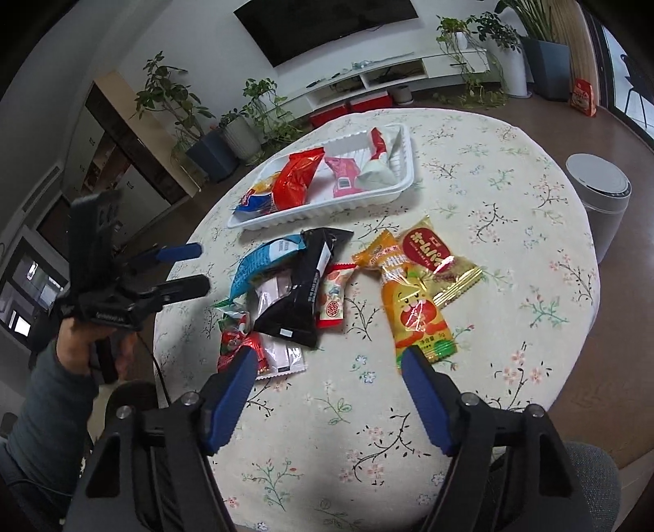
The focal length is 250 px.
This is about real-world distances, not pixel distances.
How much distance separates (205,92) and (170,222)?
1626mm

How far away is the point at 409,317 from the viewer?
0.169 metres

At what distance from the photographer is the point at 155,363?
11.84 inches

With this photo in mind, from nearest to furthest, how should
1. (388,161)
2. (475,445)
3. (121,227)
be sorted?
(475,445) < (388,161) < (121,227)

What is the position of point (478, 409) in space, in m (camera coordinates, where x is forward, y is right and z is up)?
(0.064, 0.050, -0.041)

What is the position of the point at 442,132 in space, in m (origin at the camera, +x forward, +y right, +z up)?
(0.316, 0.182, 0.241)

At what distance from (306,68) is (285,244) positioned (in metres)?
2.293

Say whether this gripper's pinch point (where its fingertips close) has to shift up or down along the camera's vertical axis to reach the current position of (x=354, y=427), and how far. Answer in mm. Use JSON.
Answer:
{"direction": "down", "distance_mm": 62}

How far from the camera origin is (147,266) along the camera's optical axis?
22.1 centimetres

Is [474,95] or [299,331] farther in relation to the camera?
[474,95]

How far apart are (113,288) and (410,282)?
247 millimetres

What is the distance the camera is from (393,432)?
0.139 metres

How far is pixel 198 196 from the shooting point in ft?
8.461

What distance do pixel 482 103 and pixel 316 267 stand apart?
188.9 centimetres

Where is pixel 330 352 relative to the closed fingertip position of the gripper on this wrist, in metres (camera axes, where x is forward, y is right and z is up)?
(0.069, 0.001, -0.018)

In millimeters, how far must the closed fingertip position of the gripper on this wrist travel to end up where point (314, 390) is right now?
71

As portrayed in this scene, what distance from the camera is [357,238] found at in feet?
0.861

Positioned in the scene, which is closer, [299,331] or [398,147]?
[299,331]

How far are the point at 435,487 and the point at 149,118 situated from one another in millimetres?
3593

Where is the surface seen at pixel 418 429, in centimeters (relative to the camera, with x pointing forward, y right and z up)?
(13.3, 5.8, -9.2)

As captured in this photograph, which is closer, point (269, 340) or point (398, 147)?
point (269, 340)

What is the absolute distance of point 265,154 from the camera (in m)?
2.071

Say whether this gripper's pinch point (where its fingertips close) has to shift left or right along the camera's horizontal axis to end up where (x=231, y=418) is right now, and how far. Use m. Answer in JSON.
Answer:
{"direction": "left", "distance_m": 0.035}

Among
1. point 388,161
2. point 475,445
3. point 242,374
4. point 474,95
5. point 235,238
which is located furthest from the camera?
point 474,95

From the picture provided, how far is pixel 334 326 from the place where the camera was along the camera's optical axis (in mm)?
211

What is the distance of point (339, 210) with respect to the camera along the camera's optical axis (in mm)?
298

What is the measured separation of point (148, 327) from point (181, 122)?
6.653 ft
